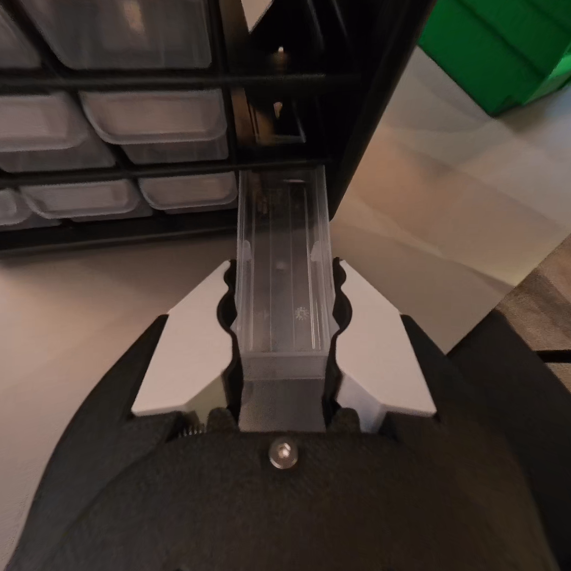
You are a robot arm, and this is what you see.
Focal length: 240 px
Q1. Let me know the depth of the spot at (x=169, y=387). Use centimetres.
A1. 6.6 cm

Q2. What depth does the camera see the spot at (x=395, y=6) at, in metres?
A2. 0.079 m

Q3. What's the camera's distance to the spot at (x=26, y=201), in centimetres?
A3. 13.3 cm

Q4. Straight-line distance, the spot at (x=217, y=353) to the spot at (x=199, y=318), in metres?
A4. 0.019 m

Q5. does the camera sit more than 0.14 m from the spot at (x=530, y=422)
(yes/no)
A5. Yes

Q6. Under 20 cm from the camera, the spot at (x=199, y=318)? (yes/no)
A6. Yes

